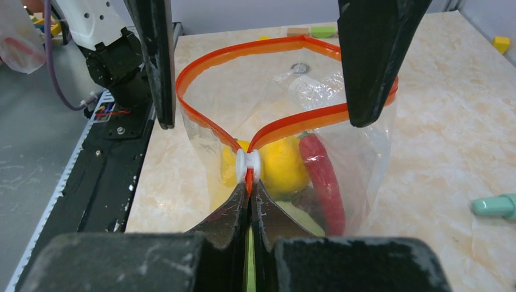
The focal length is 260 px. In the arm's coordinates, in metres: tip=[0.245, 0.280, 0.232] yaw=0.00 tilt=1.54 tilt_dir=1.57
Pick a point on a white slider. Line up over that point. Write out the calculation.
White slider: pixel (249, 165)
Spot straight below the gripper: (251, 184)
Offset right in the picture ≈ 0.001 m
Offset up in the picture ≈ -0.006 m (measured in the arm's xy plane; from this camera angle, the point appears above the landing spot)
Picture right, in the arm's axes = (cos(yaw), sin(yaw)) = (cos(0.00), sin(0.00)) = (1.000, 0.000)
Picture up, in the arm's axes = (-sin(yaw), cos(yaw)) = (0.000, 1.000)
Move = offset right × picture right + offset up × picture up = 0.001 × (1.000, 0.000) + (-0.006) × (0.000, 1.000) = (0.001, -0.006) m
New position = tip + move = (0.245, 0.280) + (0.001, -0.006) = (0.246, 0.274) m
Distance to move = √(0.001² + (-0.006)²) = 0.006 m
Lined up already (within 0.02 m)? 0.006 < 0.02, so yes
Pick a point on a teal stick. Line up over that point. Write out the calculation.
Teal stick: pixel (496, 205)
Spot straight below the gripper: (251, 184)
Offset right in the picture ≈ 0.296 m
Offset up in the picture ≈ 0.067 m (measured in the arm's xy plane; from this camera angle, the point appears below the landing spot)
Picture right, in the arm's axes = (cos(yaw), sin(yaw)) = (cos(0.00), sin(0.00)) = (1.000, 0.000)
Picture up, in the arm's axes = (-sin(yaw), cos(yaw)) = (0.000, 1.000)
Move = offset right × picture right + offset up × picture up = 0.296 × (1.000, 0.000) + 0.067 × (0.000, 1.000) = (0.296, 0.067) m
New position = tip + move = (0.245, 0.280) + (0.296, 0.067) = (0.541, 0.347) m
Distance to move = √(0.296² + 0.067²) = 0.303 m
Lined up already (within 0.02 m)? 0.303 ≥ 0.02, so no
